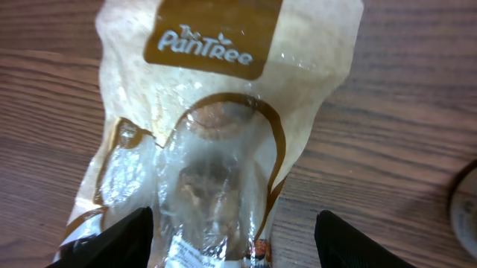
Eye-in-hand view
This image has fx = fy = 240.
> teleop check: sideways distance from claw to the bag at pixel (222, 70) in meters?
0.008 m to the left
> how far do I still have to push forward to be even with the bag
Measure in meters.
0.057 m
